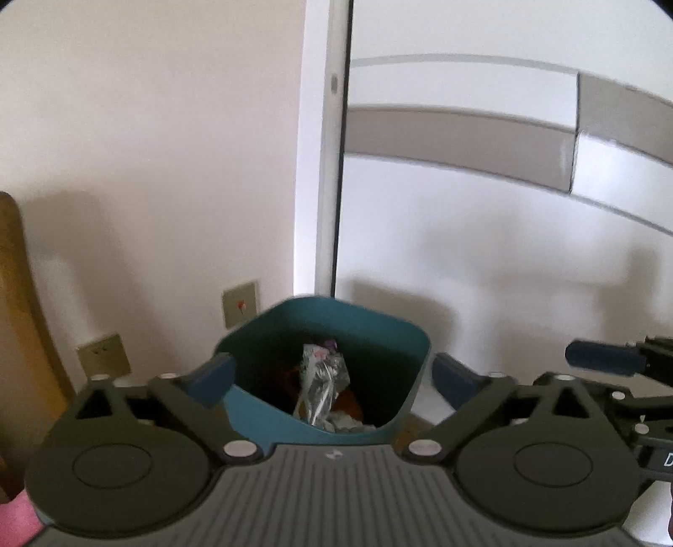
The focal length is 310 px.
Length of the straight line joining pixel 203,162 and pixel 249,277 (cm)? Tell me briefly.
The distance of pixel 203,162 from pixel 249,277 is about 26.1 centimetres.
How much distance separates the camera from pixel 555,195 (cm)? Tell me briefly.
From where the picture was taken, pixel 555,195 is about 37.6 centimetres away.
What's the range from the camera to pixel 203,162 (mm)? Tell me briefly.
The distance between the lens and pixel 203,162 is 465 millimetres.
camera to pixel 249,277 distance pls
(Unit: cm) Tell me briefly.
The distance between the lens and pixel 249,277 is 63.3 centimetres.
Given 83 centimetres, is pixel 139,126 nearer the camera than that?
yes
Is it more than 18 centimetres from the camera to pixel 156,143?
yes
